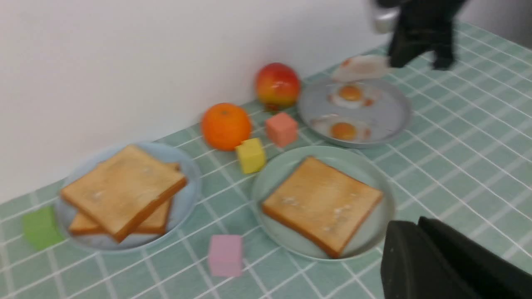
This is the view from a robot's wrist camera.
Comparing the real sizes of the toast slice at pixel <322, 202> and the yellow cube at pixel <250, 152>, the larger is the toast slice.
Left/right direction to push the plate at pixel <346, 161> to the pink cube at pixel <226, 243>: left.
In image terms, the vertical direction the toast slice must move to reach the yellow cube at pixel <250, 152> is up.
